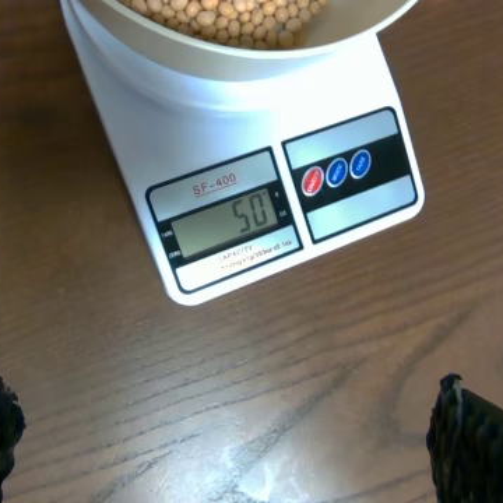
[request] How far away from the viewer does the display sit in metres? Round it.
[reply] 0.23 m
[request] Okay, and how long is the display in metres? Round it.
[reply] 0.05 m
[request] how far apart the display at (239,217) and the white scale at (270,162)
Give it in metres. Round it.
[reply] 0.03 m
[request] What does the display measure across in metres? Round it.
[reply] 0.02 m
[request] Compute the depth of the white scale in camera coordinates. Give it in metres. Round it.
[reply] 0.23 m
